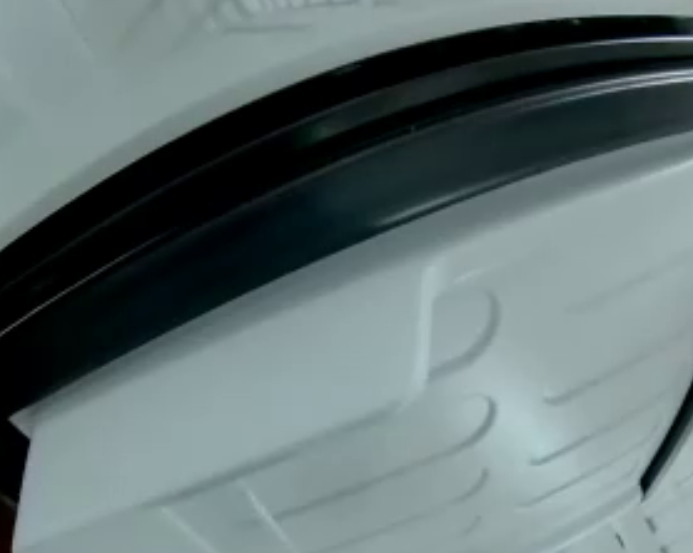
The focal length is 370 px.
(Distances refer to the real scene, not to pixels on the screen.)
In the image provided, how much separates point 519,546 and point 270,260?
13.89 inches

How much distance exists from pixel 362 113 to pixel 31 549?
0.153 metres

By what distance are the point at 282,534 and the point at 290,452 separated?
14.7 centimetres

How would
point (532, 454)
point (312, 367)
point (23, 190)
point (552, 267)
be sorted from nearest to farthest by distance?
point (312, 367)
point (23, 190)
point (552, 267)
point (532, 454)

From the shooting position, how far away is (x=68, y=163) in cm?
11.7

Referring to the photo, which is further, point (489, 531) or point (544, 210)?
point (489, 531)

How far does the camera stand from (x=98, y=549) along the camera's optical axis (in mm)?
65

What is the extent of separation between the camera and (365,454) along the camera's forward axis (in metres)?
0.167

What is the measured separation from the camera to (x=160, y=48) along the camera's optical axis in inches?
4.75

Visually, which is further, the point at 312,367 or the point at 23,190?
the point at 23,190

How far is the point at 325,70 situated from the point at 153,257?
0.299 feet

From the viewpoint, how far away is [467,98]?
0.381ft

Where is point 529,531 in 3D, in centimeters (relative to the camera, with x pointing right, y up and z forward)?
(17.5, -20.3, 28.1)

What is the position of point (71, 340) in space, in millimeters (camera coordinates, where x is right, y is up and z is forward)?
(-83, -15, 94)

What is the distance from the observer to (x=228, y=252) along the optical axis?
0.104 metres

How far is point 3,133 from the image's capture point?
0.348 feet

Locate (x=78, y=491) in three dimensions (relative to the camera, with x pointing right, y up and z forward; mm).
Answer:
(-68, -54, 69)

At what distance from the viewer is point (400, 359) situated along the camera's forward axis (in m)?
0.086

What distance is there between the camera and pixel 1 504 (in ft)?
0.361

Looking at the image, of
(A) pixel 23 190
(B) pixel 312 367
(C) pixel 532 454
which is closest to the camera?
(B) pixel 312 367

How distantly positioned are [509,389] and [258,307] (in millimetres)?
135

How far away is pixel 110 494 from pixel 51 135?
127 millimetres

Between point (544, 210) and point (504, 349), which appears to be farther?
point (504, 349)
